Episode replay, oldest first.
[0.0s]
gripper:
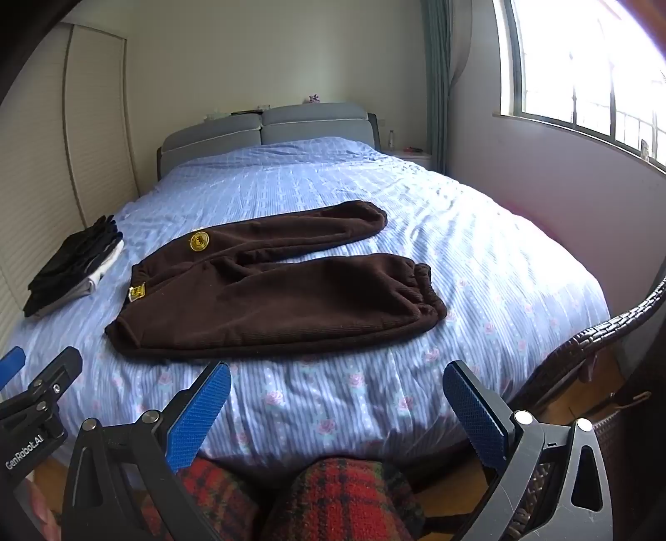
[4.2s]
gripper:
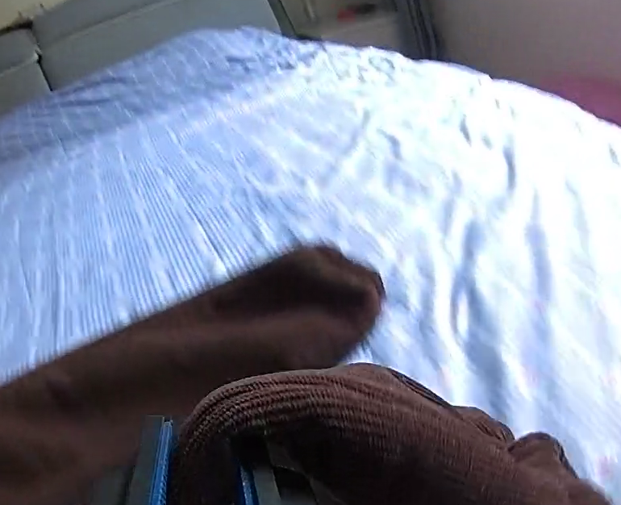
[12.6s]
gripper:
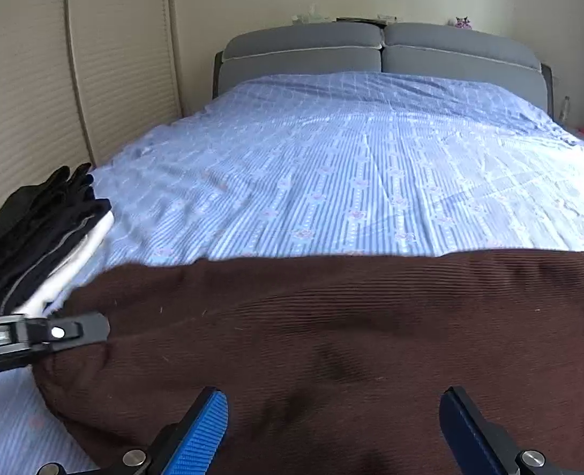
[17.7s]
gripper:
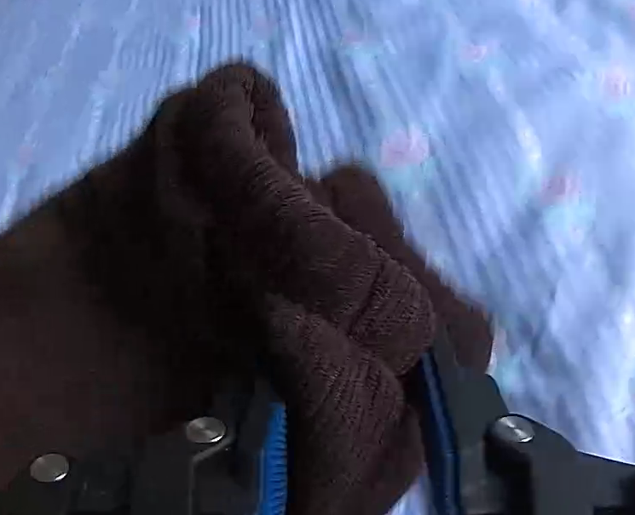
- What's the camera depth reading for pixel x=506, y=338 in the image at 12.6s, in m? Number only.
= 0.18
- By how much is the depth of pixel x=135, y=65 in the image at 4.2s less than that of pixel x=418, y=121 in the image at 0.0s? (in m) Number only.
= 0.61
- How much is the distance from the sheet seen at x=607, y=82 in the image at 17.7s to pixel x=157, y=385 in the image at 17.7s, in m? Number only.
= 0.23
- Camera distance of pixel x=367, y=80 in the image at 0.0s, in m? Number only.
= 1.81
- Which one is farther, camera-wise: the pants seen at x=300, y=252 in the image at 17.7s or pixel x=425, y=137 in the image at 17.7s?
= pixel x=425, y=137 in the image at 17.7s
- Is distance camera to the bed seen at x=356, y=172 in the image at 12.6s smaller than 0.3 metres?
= no
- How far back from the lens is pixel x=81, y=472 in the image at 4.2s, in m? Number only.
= 0.30
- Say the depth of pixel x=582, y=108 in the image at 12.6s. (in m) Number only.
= 1.40
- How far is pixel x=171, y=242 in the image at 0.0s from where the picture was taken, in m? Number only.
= 0.45
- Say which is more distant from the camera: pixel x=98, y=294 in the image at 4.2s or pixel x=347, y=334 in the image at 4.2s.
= pixel x=98, y=294 in the image at 4.2s
